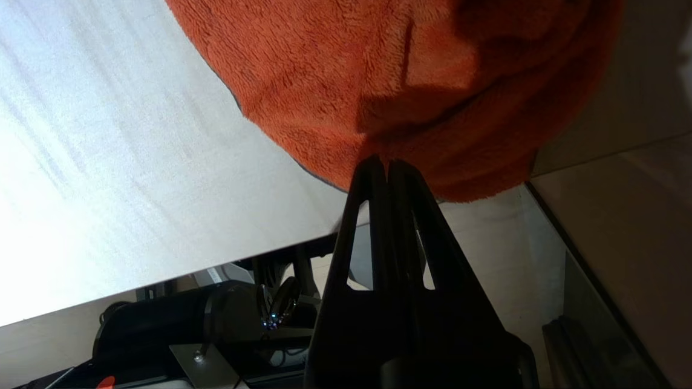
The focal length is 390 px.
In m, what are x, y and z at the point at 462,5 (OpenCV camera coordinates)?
(0.043, -0.071, 0.142)

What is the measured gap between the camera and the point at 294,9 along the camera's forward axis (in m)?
0.16

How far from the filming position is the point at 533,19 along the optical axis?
0.14 metres

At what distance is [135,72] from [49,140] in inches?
2.86

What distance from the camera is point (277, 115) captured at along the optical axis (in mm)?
178

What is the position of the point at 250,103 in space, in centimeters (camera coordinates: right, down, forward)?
(-4.4, -4.2, 18.0)

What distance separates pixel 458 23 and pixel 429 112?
0.04 meters

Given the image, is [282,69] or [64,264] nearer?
[282,69]

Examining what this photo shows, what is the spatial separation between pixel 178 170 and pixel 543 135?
7.42 inches

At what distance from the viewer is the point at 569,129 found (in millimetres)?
191

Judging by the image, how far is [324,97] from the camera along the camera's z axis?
171 millimetres

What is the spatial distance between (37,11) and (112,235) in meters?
0.13

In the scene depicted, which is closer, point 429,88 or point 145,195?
point 429,88

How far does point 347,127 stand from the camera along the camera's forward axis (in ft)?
0.57

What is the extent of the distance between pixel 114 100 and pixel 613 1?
0.23 metres

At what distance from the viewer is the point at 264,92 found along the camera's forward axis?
0.18m

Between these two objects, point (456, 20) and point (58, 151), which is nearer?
point (456, 20)

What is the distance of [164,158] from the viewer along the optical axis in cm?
21.5

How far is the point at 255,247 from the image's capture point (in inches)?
9.51

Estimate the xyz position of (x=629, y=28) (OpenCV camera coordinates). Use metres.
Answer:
(0.127, -0.074, 0.166)

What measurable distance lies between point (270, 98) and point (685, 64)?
0.19 m
